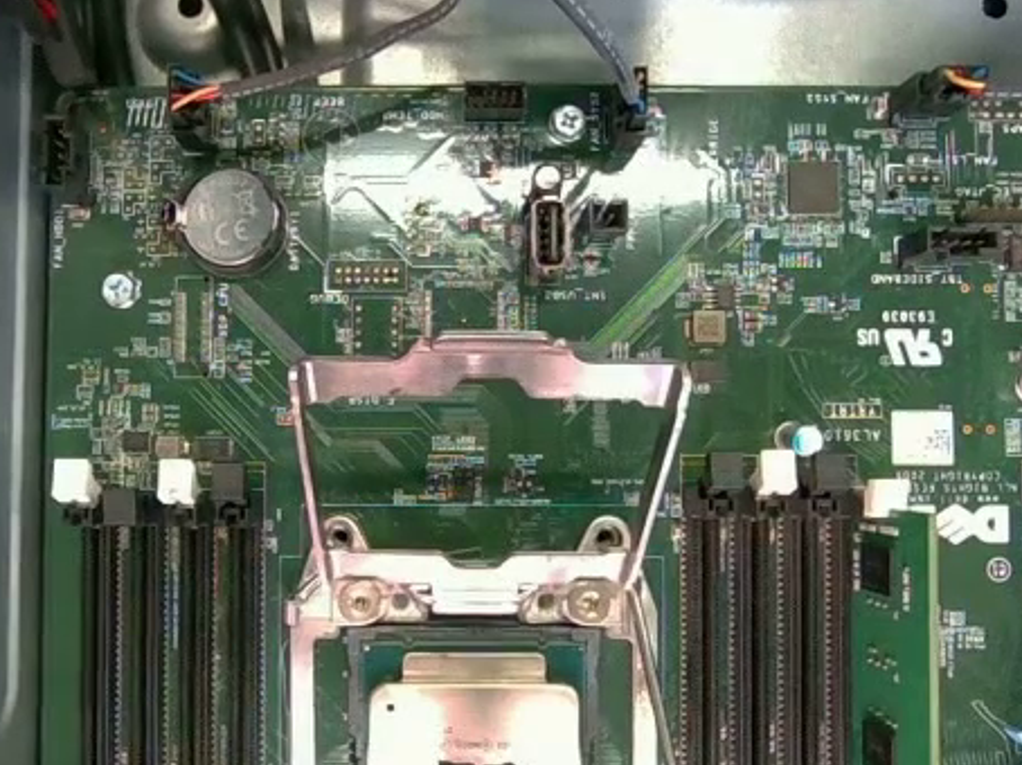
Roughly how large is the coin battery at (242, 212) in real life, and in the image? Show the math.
Physical span ≈ 2.2 cm
Endpoints: (194, 258), (271, 186)
Apparent span = √((271 − 194)² + (258 − 186)²) = 105 px
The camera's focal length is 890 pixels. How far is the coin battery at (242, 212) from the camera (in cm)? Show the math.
Distance from the camera = focal length × physical span / apparent span = 890 × 2.2 / 105 = 18.6 cm
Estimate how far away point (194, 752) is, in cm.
18.3
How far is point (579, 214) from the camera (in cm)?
18.8
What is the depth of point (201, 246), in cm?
18.2
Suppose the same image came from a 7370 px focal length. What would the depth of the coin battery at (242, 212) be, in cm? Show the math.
Distance from the camera = focal length × physical span / apparent span = 7370 × 2.2 / 105 = 154.4 cm
